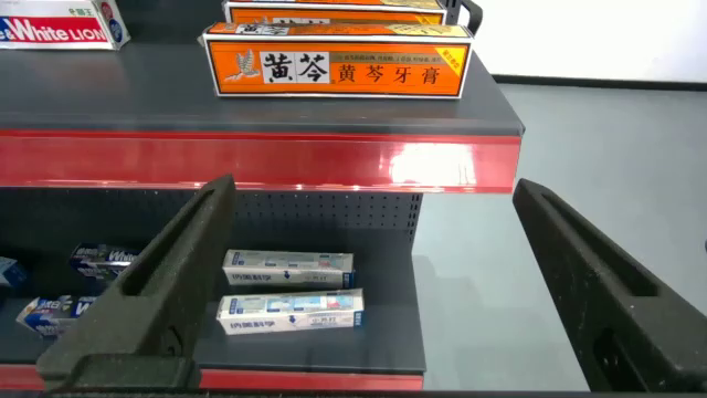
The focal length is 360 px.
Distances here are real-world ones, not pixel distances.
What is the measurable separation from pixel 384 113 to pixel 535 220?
17.6 cm

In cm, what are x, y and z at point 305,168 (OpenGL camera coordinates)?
(-3.7, 2.4, -28.0)

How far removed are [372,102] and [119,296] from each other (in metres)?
0.238

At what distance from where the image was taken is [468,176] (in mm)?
285

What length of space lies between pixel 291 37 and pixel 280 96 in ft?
0.157

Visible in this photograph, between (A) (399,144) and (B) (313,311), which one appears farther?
(B) (313,311)

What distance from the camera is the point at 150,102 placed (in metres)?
0.278

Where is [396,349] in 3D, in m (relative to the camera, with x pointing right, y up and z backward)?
(0.058, -0.206, -0.494)

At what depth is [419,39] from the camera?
10.25 inches

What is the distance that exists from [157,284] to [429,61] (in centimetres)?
24.8

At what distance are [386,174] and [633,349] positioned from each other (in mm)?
221

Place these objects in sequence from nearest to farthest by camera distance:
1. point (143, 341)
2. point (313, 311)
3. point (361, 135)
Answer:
point (143, 341), point (361, 135), point (313, 311)

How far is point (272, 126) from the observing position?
0.863 feet

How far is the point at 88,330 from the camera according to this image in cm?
6.8

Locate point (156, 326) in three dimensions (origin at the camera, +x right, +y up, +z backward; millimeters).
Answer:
(-39, -25, -71)

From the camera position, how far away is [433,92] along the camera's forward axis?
288mm

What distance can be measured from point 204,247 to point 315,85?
212 mm

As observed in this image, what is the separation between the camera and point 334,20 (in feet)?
1.039

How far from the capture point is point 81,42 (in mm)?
348

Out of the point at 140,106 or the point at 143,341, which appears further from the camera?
the point at 140,106

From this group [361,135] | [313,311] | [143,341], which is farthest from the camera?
[313,311]

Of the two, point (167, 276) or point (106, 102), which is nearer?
point (167, 276)

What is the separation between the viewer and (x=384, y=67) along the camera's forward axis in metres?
0.273
